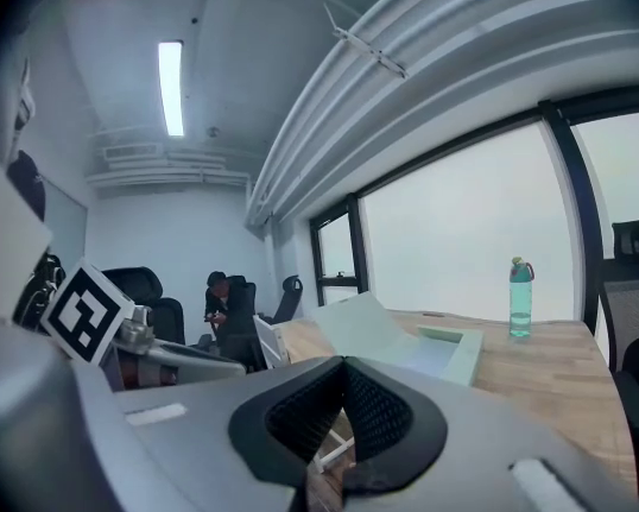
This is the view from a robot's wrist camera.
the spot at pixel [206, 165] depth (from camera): 251 centimeters
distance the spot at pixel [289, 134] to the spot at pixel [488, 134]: 127 centimeters
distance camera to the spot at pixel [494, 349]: 34 centimeters
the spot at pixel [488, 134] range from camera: 65 centimeters
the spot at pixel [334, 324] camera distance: 55 centimeters
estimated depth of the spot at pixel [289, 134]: 113 centimeters
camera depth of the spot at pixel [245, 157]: 281 centimeters
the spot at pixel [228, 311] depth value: 173 centimeters
